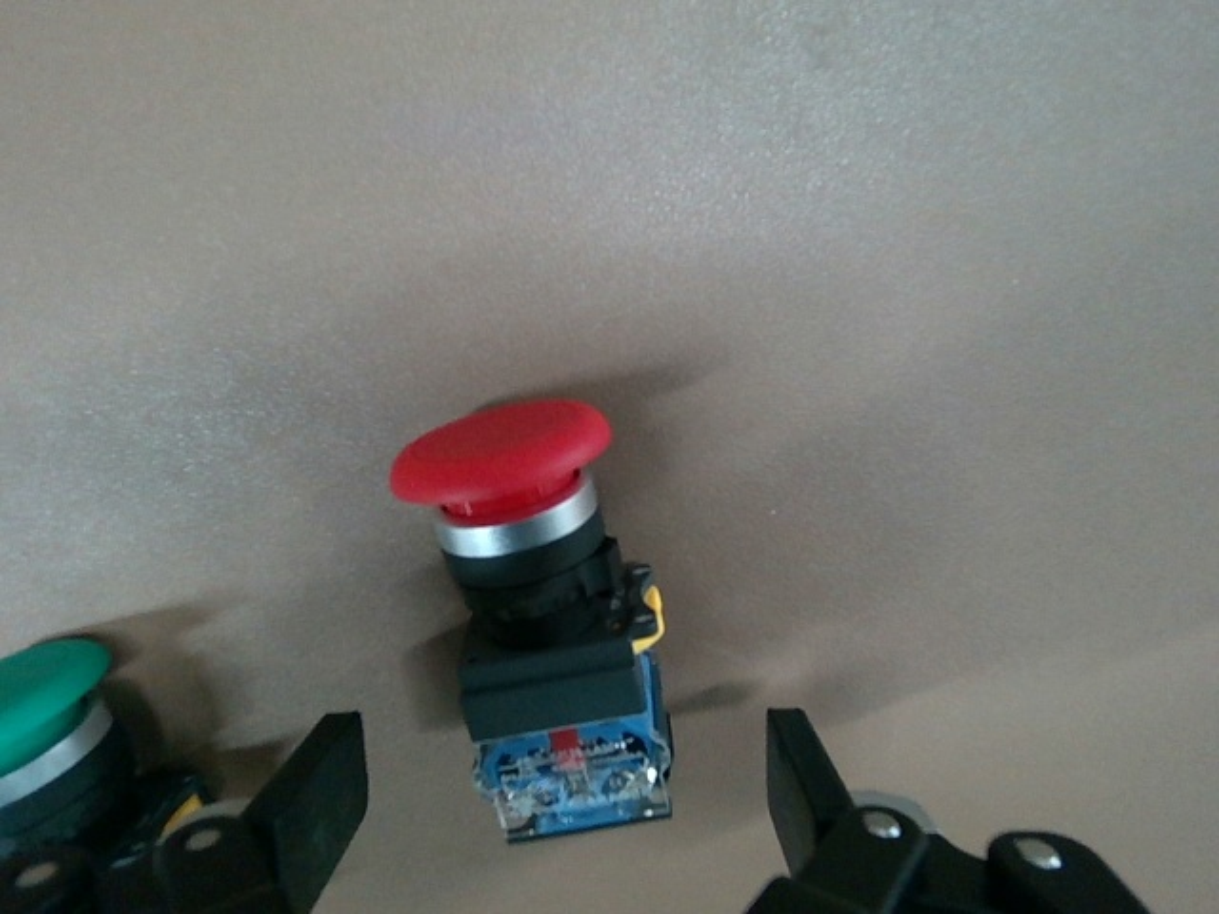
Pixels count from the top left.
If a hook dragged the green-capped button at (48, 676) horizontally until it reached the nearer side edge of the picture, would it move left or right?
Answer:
left
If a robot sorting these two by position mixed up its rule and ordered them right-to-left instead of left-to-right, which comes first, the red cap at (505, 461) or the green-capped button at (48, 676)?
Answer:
the red cap
